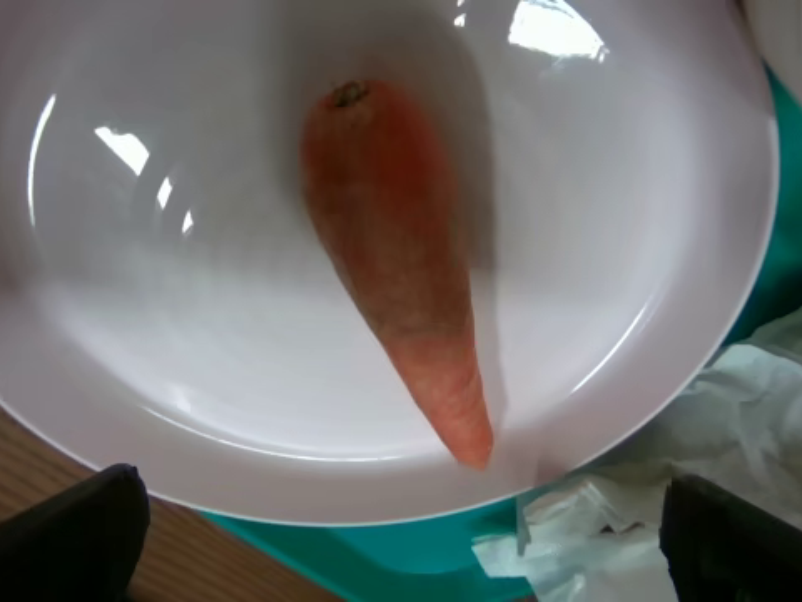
wrist cam says up or down from the gripper axis for the plate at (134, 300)?
up

To center the gripper on the plate, go left or right?
left

How far ahead, along the approach direction, is the plate from the gripper fingers? A rough figure will do.
0.05 m

